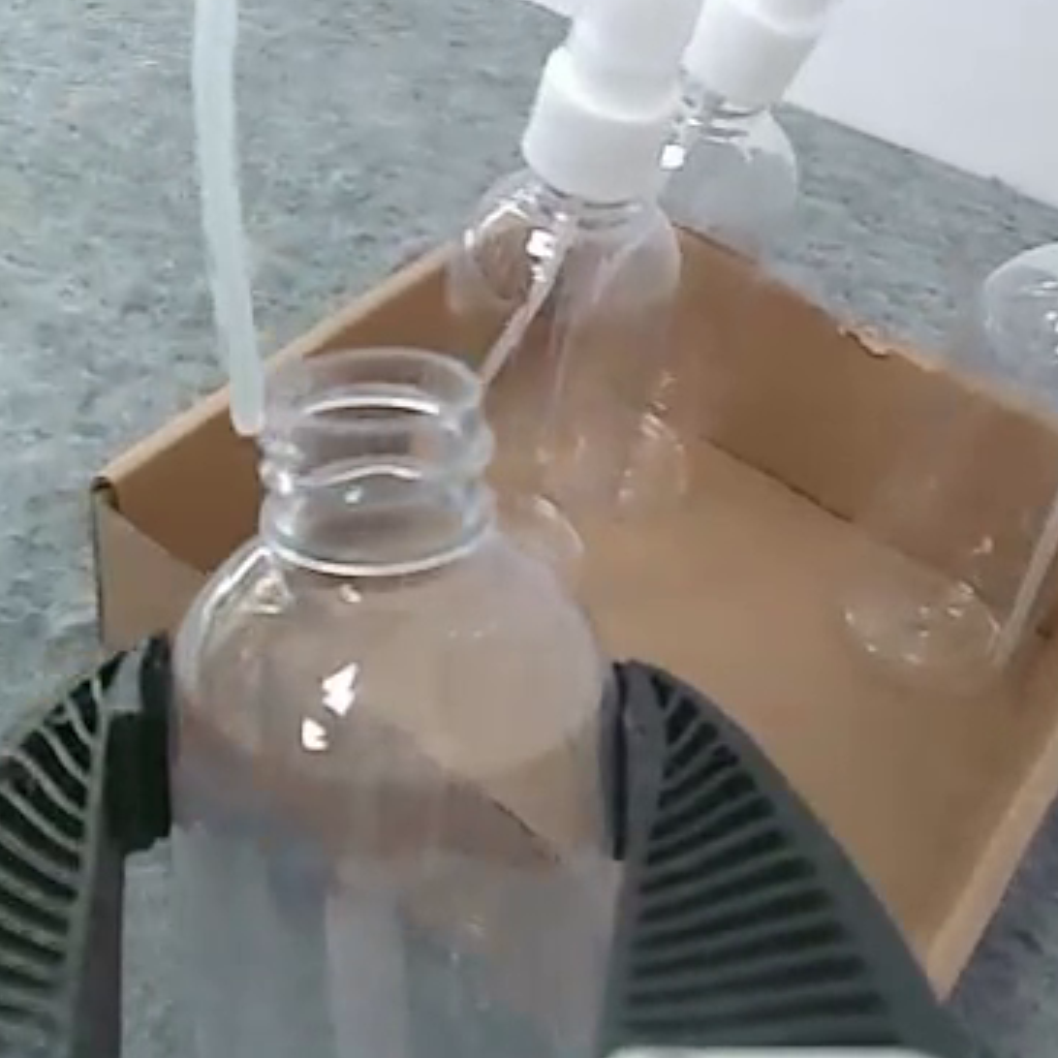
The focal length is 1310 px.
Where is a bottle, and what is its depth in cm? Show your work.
Pixel: (390, 681)
Edge pixels: (173, 736), (603, 728)
Size in the image = sqrt((603 - 173)^2 + (736 - 728)^2) = 430 px
Physical size ≈ 4.0 cm
Depth = focal length * physical size / size in the image = 1310 * 4.0 / 430 = 12.2 cm
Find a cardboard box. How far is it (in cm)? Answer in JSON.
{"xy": [934, 789], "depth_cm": 27.0}
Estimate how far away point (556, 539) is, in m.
0.304
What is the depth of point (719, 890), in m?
0.094
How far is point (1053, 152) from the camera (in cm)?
43.2
